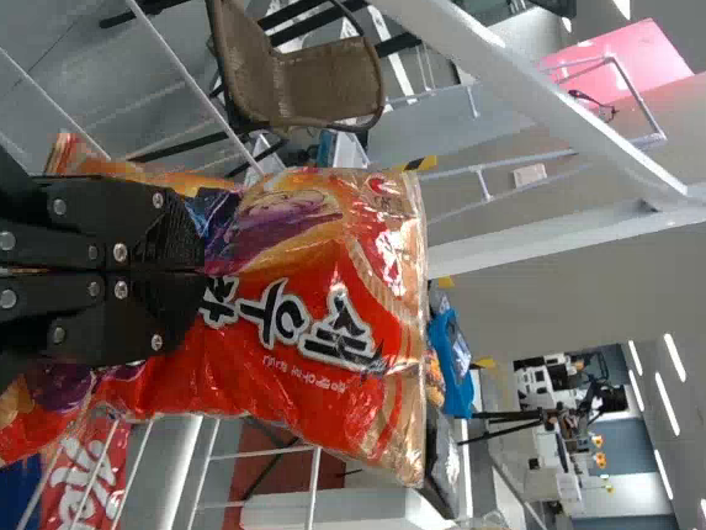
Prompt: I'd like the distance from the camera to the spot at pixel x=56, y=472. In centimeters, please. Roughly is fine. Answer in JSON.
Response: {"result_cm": 24}

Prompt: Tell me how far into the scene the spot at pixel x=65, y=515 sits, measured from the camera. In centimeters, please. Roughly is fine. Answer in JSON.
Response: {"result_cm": 24}

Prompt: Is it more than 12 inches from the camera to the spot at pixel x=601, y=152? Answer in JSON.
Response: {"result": false}

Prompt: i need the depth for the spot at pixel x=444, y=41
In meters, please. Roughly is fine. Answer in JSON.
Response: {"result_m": 0.20}

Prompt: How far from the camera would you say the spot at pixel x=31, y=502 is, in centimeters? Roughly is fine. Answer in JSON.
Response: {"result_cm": 23}

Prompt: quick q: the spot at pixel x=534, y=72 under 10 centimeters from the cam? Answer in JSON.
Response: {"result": false}

